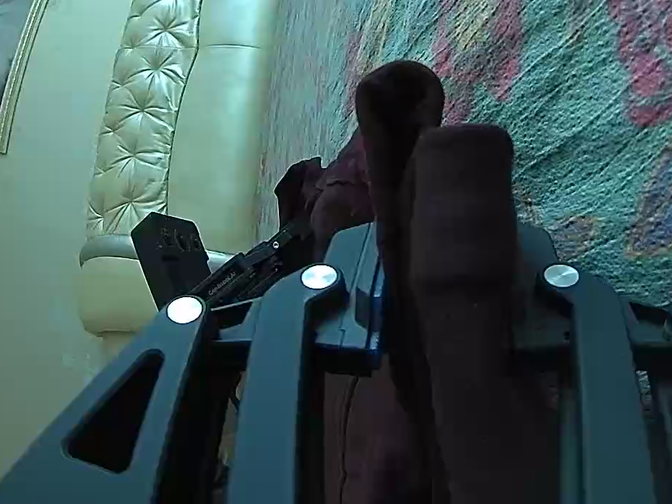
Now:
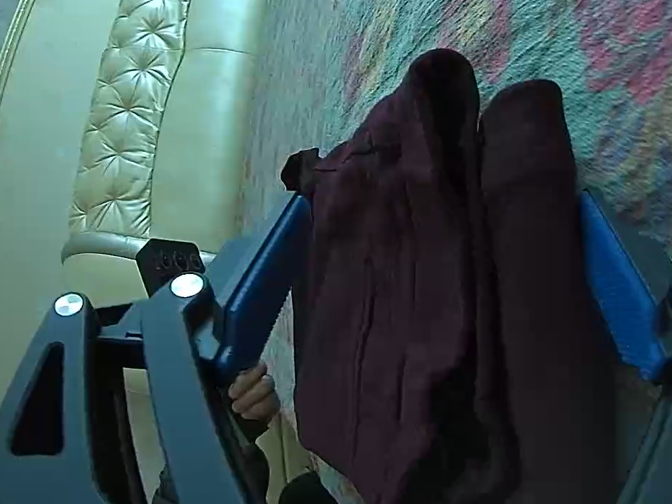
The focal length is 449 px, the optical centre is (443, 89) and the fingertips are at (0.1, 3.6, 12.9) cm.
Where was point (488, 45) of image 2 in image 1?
[493, 49]
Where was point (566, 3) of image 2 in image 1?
out of view
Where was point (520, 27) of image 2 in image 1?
[533, 26]
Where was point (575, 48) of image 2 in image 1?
[610, 57]
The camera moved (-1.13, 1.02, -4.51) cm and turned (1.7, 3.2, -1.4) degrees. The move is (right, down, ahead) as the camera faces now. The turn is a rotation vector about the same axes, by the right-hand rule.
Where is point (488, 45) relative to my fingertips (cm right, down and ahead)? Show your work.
In image 1: (493, 49)
Lens distortion: small
Corrected for the turn = (493, 49) rotated by (-1.7, -3.2, 1.4) degrees = (468, 63)
Parallax in x = 468 - 488 = -20 px
Pixels from centre = 468 - 443 = 25 px
Depth = (focal length * move right - pixels from centre * move ahead) / parallax = (449 * (-1.13) - 25 * (-4.51)) / (-20) = (-507.37 - (-112.75)) / (-20) = -394.62 / (-20) = 19.7 cm
Right of the camera = (x - centre x) * depth / focal length = (488 - 443) * 19.7 / 449 = 2.0 cm
Down from the camera = (y - centre y) * depth / focal length = (45 - 89) * 19.7 / 449 = -1.9 cm
Offset = (right, down, depth) - fingertips = (2.0, -1.9, 19.7) - (0.1, 3.6, 12.9) = (1.9, -5.5, 6.8) cm
Between the fingers? no
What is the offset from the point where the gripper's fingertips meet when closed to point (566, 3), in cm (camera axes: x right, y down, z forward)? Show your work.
In image 1: out of view, so can't triangulate
Depth by eye: about 15.3 cm
Right of the camera: about 4.4 cm
Down from the camera: about -3.0 cm
Offset = (right, down, depth) - fingertips = (4.4, -3.0, 15.3) - (0.1, 3.6, 12.9) = (4.3, -6.6, 2.4) cm
Between the fingers? no
